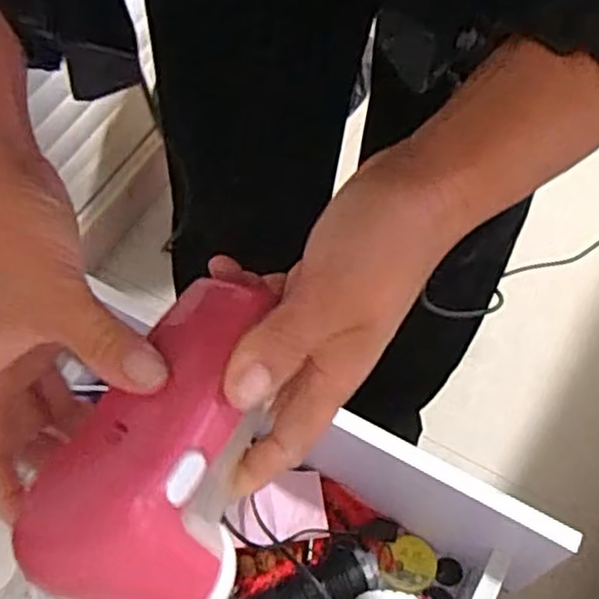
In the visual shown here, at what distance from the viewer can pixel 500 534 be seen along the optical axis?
54.1cm

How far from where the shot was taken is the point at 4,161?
10.25 inches

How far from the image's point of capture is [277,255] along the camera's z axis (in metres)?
0.62

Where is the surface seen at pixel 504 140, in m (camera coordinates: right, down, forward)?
(0.069, -0.051, 0.263)

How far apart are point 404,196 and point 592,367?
1010mm

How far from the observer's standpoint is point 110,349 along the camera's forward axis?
249 mm

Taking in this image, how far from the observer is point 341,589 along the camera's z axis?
0.55 m

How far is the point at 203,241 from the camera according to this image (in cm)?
59.5

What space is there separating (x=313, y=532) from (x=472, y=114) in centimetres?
39.4

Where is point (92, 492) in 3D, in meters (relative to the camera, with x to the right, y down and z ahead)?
(-0.075, 0.070, 0.249)

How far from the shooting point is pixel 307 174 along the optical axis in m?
0.62

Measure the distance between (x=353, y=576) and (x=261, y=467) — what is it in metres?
0.33

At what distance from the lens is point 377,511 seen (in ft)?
1.99

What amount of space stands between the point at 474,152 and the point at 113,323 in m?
0.14

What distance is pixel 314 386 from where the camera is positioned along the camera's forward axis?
10.61 inches

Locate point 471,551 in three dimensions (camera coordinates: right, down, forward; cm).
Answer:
(14.1, 20.8, 57.3)
